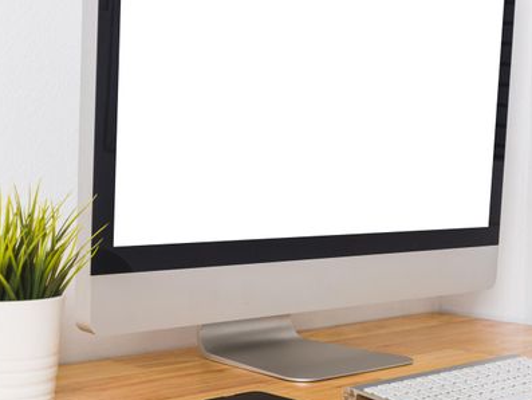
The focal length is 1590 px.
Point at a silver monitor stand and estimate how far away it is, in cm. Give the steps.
Pixel: (287, 351)
Edges: (198, 337), (410, 361)
Span in pixels = √((410 − 198)² + (361 − 337)²) = 213 px
Real span ≈ 23.3 cm
Depth = focal length × real span ÷ span in pixels = 1590 × 23.3 ÷ 213 = 173.9 cm
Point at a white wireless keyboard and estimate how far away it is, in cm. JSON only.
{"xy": [476, 388], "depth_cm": 156.5}
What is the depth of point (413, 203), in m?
1.783
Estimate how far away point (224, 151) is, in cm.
157.2
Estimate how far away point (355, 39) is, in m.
1.698
